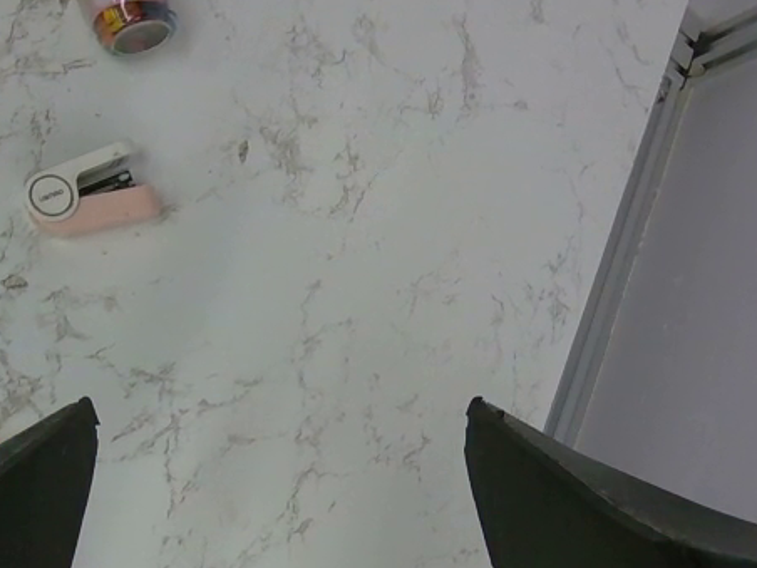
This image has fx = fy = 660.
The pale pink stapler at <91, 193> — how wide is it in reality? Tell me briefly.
About 3.7 centimeters across.
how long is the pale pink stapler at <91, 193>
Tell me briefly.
I'd guess 5.6 centimeters.
